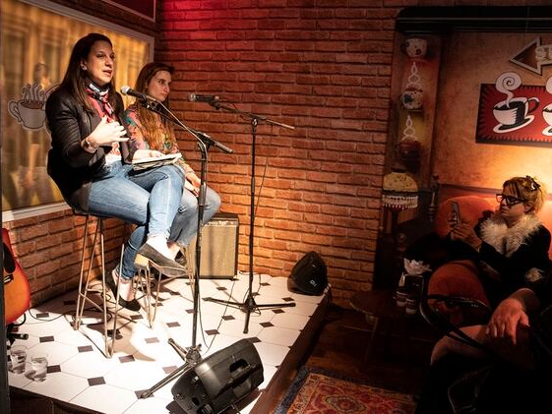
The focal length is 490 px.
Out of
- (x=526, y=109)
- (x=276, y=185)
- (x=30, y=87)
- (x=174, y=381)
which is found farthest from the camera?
(x=276, y=185)

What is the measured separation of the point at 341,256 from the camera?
4.55 meters

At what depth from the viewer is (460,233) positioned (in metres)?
3.84

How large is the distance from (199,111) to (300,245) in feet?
5.37

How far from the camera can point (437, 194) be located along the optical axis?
13.7 feet

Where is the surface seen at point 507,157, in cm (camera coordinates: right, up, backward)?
(187, 40, -401)

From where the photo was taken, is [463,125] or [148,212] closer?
[148,212]

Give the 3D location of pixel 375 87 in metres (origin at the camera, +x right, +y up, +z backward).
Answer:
(0.86, 1.04, -4.27)

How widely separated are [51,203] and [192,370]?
2025mm

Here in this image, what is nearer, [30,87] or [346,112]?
[30,87]

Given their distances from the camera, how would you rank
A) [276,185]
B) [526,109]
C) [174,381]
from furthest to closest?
[276,185] → [526,109] → [174,381]

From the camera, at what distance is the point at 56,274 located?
380 centimetres

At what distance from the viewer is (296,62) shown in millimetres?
4451

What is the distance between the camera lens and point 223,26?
4.62 metres

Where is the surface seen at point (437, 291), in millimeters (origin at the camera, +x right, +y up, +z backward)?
(1082, -568, -3323)

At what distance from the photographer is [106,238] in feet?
14.3

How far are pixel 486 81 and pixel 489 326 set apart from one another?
8.93 ft

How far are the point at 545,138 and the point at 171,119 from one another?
301 cm

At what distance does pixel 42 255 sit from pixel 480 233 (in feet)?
10.8

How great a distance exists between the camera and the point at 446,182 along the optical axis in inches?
163

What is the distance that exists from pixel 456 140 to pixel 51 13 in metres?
3.24

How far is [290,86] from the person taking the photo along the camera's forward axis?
4.50 m
